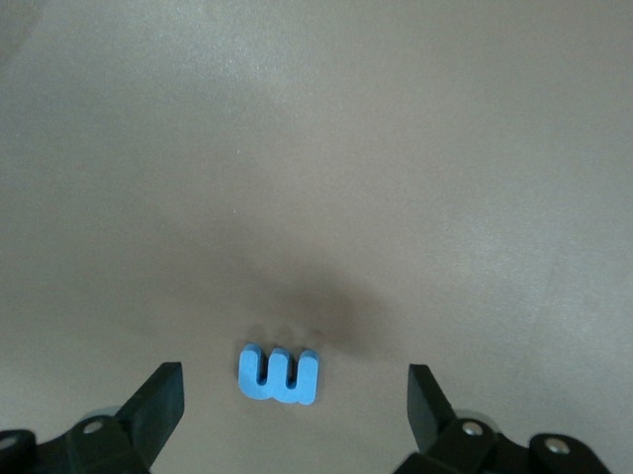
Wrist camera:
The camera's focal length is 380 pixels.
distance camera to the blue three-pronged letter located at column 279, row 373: 17.4cm
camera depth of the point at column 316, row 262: 17.5cm
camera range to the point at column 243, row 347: 18.2cm
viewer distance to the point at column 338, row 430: 18.6cm
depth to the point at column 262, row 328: 18.0cm
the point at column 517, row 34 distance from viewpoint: 15.8cm
